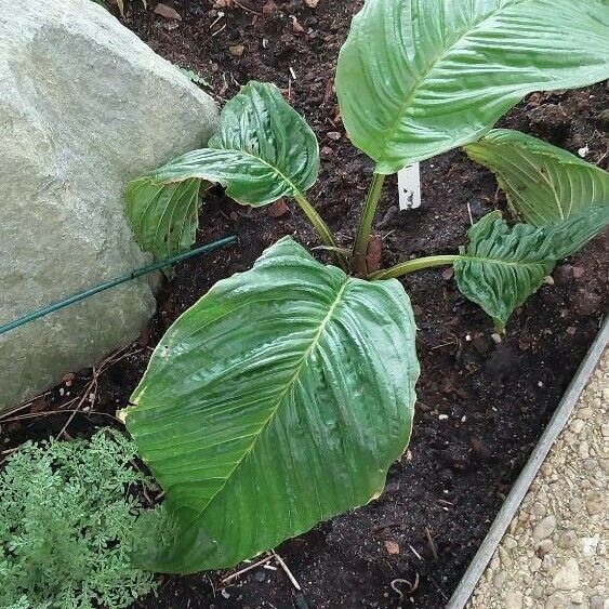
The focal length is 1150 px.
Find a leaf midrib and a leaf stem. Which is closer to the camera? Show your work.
Leaf midrib: at (281, 397), depth ≈ 102.9 cm
Leaf stem: at (367, 225), depth ≈ 126.1 cm
Compare the depths: 102.9 < 126.1
Answer: leaf midrib
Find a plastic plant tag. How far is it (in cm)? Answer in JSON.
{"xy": [409, 187], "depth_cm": 135.5}
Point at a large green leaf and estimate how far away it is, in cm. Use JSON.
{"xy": [275, 407], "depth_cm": 102.7}
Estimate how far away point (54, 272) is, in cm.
126.2
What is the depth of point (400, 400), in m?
1.014
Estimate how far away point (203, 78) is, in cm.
156.8
